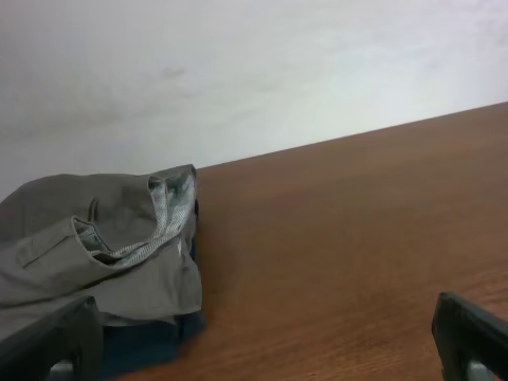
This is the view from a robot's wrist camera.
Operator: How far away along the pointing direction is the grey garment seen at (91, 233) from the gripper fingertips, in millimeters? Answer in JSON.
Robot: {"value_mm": 165}
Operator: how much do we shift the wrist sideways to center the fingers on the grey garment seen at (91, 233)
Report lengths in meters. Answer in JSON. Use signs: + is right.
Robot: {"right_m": -0.146}
